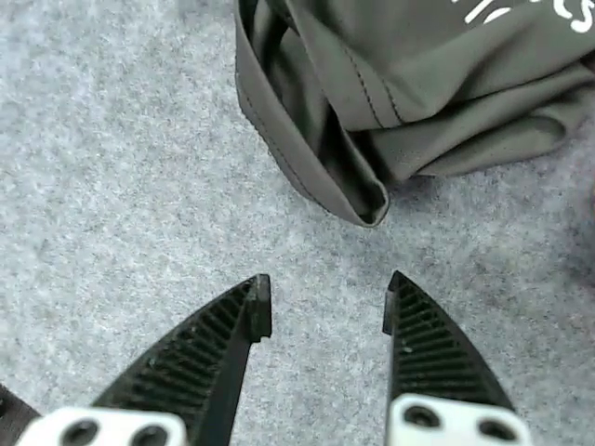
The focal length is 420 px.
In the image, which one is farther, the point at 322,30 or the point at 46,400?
the point at 46,400

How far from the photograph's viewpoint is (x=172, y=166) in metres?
0.21

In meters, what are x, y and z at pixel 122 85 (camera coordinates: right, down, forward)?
(-0.081, -0.066, 0.208)

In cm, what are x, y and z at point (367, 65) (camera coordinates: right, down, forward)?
(2.4, -4.5, 12.5)

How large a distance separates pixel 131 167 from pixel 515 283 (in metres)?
0.18

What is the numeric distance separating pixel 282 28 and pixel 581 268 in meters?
0.15

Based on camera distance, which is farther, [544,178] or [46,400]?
[46,400]

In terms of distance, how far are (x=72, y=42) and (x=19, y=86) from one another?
38 mm

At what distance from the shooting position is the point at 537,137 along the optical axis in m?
0.14

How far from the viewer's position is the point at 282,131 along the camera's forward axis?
137 millimetres

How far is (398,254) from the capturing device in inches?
7.40

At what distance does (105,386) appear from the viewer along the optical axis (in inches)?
8.63

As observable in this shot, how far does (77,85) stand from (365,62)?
157 millimetres

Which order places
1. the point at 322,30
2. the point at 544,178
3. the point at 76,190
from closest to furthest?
the point at 322,30 → the point at 544,178 → the point at 76,190

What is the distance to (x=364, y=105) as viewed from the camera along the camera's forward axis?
0.13 meters

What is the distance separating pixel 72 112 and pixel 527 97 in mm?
201

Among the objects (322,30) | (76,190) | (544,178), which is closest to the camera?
(322,30)

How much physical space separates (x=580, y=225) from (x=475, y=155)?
65mm

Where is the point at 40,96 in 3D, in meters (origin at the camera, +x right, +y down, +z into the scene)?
(-0.126, -0.063, 0.218)

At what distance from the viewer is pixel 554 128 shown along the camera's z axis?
14.0 cm

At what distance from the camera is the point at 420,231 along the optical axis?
0.19 metres

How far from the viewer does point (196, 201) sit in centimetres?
20.4
